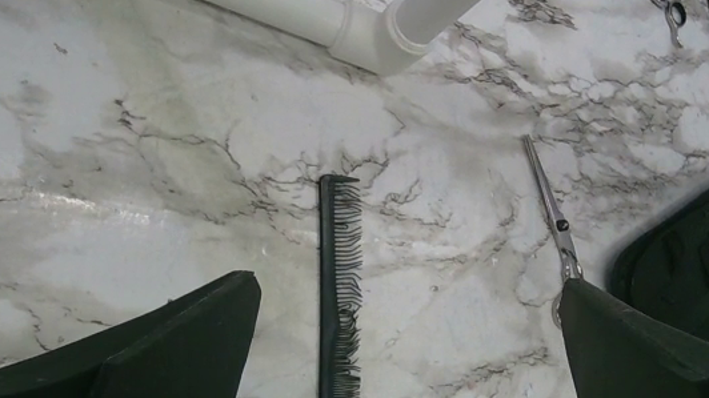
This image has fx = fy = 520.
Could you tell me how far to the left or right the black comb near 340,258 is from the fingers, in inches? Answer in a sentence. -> In the left-right direction, the black comb near 340,258 is displaced from the claw by 1.7in to the left.
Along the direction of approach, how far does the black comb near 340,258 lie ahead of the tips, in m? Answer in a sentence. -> The axial distance from the jaws to the black comb near 340,258 is 0.098m.
